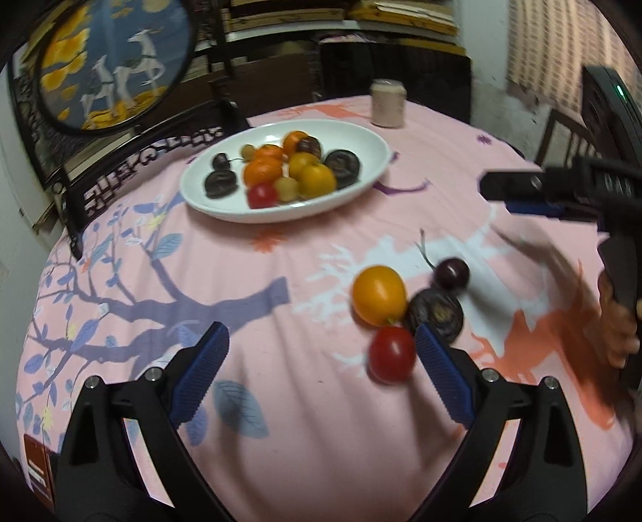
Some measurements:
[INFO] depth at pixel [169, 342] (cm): 15
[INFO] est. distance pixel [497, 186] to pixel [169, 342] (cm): 24
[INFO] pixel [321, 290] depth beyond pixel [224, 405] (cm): 6
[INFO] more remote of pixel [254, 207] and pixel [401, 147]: pixel [401, 147]
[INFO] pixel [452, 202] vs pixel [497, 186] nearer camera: pixel [497, 186]
